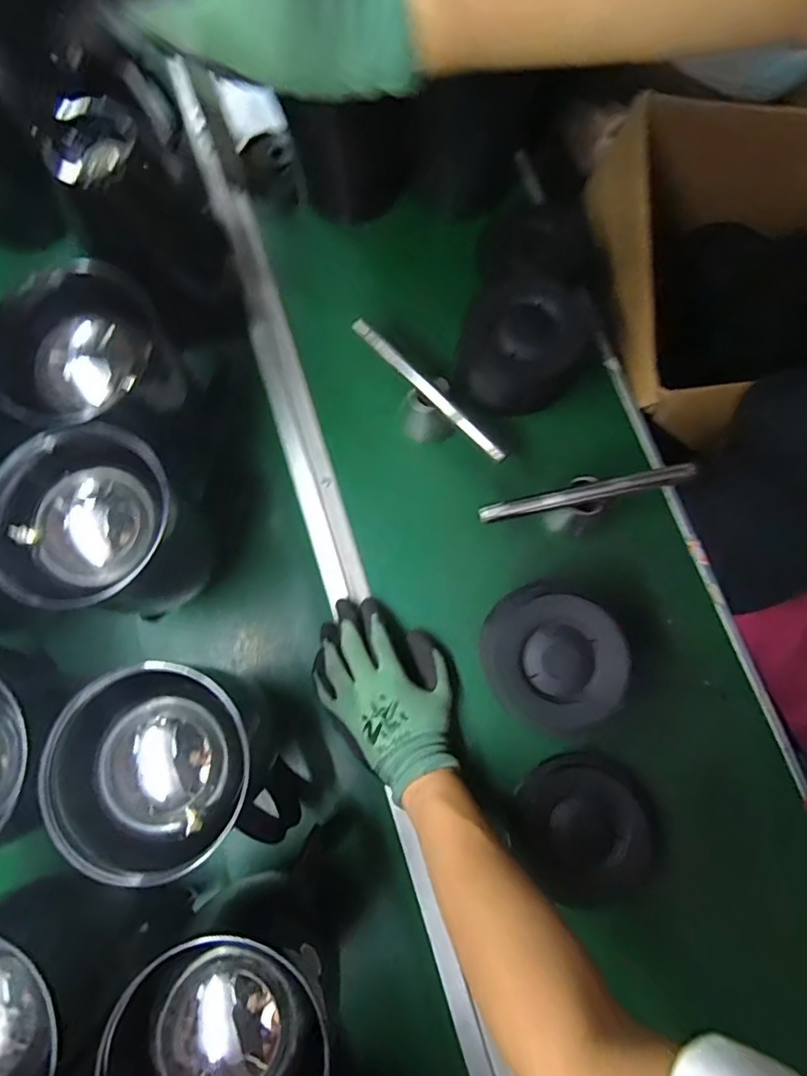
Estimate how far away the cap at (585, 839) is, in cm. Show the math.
Endpoints: (585, 752), (585, 907)
True size ≈ 13.8 cm
Size in pixels = 907 - 752 = 155 px
Focal length ≈ 540 px
Distance from the camera = focal length · true size / size in pixels = 540 · 13.8 / 155 = 48.1 cm
